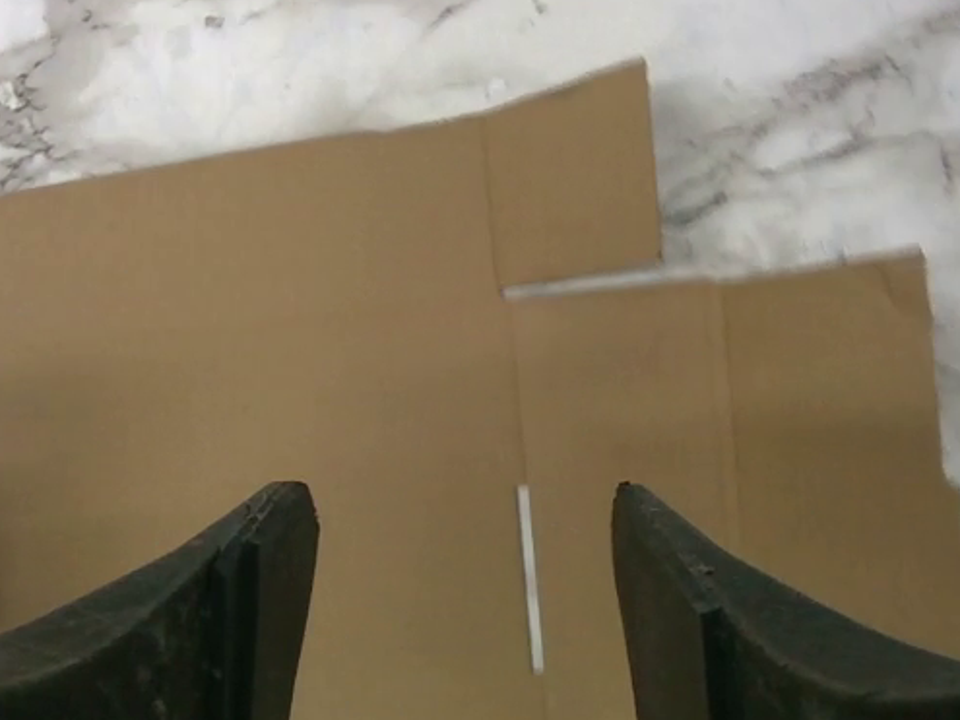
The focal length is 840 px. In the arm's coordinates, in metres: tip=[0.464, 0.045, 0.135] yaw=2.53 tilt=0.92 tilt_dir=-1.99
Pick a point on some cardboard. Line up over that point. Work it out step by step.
Cardboard: pixel (150, 340)
Where the gripper would land: (570, 461)
Error right in the picture ≈ -0.152 m
Error up in the picture ≈ 0.042 m
Picture right, in the arm's axes = (cos(yaw), sin(yaw)) = (cos(2.53), sin(2.53)) = (-0.819, 0.574)
Picture up, in the arm's axes = (-sin(yaw), cos(yaw)) = (-0.574, -0.819)
Move = error right × picture right + error up × picture up = -0.152 × (-0.819, 0.574) + 0.042 × (-0.574, -0.819) = (0.100, -0.122) m
Goal = tip + move = (0.464, 0.045) + (0.100, -0.122) = (0.564, -0.077) m
Length of the move = √(0.100² + (-0.122)²) = 0.158 m
Lined up already (within 0.02 m)? 0.158 ≥ 0.02, so no
